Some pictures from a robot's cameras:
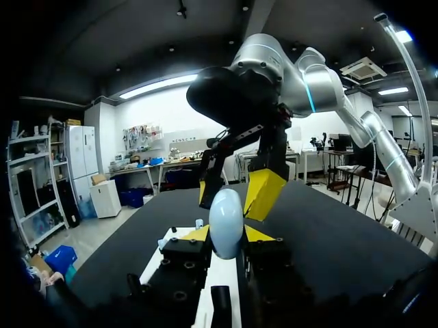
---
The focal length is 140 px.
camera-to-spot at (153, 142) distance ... 2.97 metres.
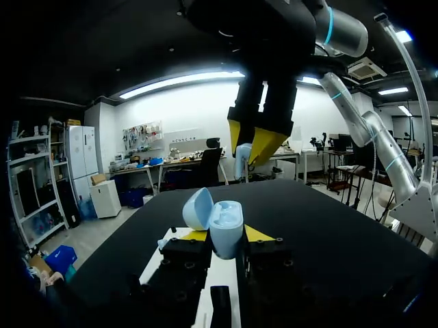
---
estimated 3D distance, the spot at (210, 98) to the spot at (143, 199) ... 2.53 metres.
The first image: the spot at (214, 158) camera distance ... 0.20 metres.
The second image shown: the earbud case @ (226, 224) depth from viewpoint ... 0.09 metres.
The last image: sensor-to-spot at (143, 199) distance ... 2.36 metres.
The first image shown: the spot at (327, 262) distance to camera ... 0.17 metres.
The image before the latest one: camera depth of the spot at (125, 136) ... 2.90 metres.
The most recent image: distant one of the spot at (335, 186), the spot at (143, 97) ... The spot at (143, 97).
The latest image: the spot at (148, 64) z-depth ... 1.97 metres.
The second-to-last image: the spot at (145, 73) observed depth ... 2.19 metres.
